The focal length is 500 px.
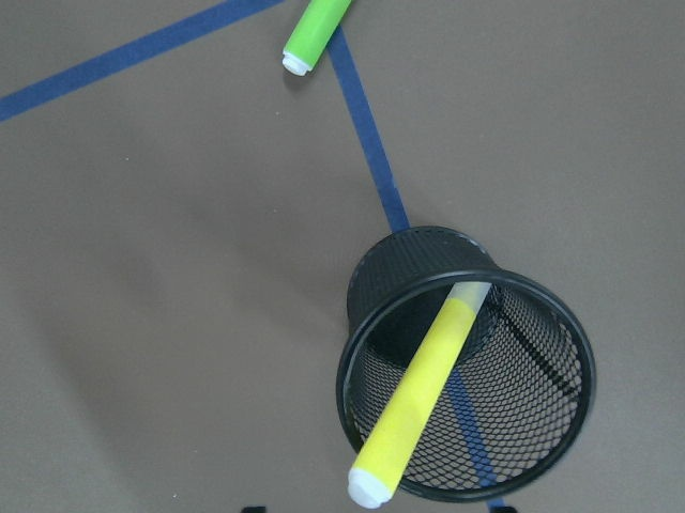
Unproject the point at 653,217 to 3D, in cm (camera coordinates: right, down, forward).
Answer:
(15.9, -2.1, 25.3)

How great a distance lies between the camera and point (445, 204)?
252 millimetres

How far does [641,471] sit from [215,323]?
261mm

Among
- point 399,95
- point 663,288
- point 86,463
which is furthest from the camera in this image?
point 86,463

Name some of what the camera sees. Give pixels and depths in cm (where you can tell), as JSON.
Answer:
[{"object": "black mesh cup", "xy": [401, 262]}, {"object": "yellow pen", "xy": [422, 394], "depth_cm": 17.7}]

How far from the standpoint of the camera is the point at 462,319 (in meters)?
0.210

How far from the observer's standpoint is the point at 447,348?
0.196 metres

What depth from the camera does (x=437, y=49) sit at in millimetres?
234

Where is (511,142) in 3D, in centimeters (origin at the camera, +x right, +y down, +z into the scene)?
(8.3, -5.7, 24.4)

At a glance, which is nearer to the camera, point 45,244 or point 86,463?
point 45,244

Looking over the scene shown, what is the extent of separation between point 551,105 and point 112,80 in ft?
0.695

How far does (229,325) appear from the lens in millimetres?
269

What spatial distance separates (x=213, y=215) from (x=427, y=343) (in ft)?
0.418

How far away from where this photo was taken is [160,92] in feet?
0.787

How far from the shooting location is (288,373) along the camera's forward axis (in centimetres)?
27.6

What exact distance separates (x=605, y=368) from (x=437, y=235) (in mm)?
126

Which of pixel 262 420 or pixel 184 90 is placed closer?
pixel 184 90

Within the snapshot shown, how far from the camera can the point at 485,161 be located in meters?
0.247
